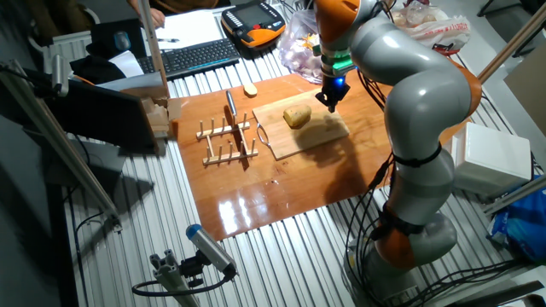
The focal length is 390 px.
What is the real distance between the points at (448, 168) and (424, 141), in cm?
10.9
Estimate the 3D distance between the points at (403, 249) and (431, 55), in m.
0.46
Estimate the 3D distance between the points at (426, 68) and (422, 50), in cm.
5.0
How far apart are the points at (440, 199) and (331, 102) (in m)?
0.53
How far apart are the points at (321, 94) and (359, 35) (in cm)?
34.0
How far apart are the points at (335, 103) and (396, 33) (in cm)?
43.9
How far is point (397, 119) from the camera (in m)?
0.80
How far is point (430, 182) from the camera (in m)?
0.87
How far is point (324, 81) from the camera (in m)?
1.24
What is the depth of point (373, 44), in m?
0.91
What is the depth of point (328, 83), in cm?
123.0
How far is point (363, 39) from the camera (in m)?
0.93
